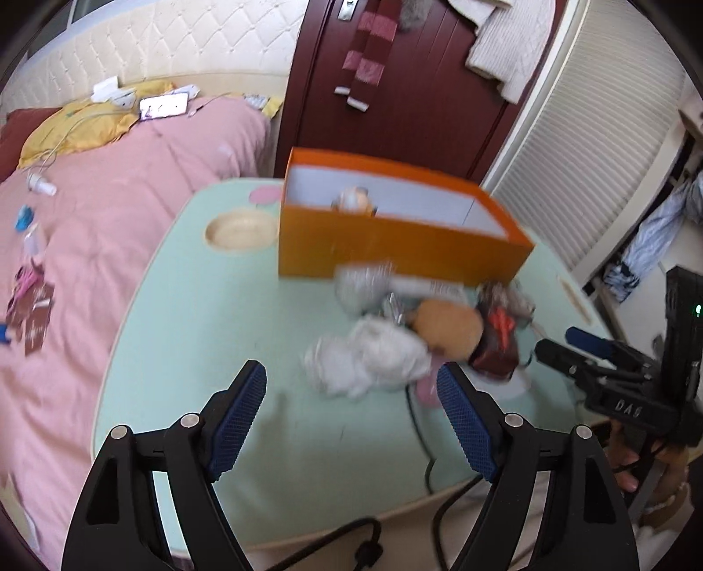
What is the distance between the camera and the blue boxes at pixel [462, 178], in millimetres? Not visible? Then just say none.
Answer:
none
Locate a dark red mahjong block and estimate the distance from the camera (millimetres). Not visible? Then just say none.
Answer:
none
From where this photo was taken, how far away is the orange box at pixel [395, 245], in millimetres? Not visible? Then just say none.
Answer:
199 mm
